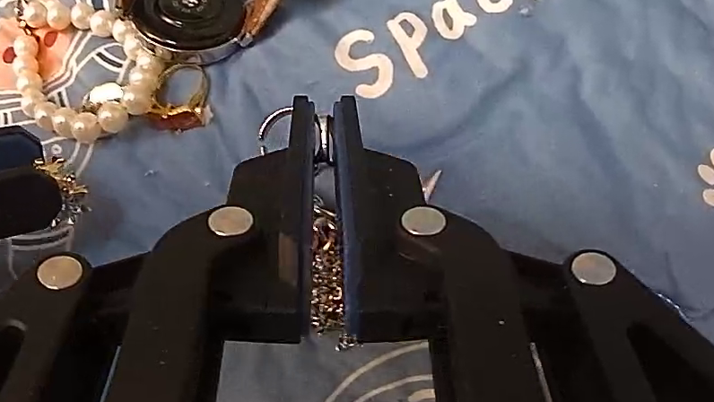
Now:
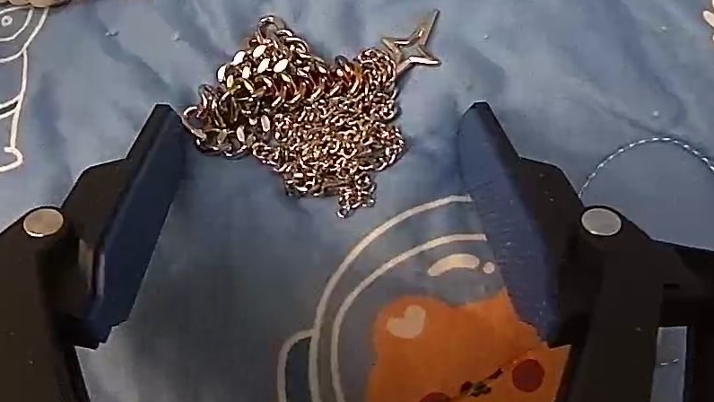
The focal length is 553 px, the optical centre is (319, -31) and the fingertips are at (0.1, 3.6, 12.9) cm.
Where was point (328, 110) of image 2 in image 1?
[336, 261]
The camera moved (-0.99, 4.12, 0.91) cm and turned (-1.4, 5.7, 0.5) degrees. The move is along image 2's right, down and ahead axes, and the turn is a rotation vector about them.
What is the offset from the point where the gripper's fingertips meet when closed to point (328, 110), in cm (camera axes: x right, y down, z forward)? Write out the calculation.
In image 1: (336, 261)
Lens distortion: too large to triangulate
Estimated depth ~ 12.3 cm
Right of the camera = (x - centre x) * depth / focal length = (328 - 319) * 12.3 / 553 = 0.2 cm
Down from the camera = (y - centre y) * depth / focal length = (110 - (-31)) * 12.3 / 553 = 3.1 cm
Offset = (right, down, depth) - fingertips = (0.2, 3.1, 12.3) - (0.1, 3.6, 12.9) = (0.1, -0.5, -0.6) cm
Between the fingers? yes
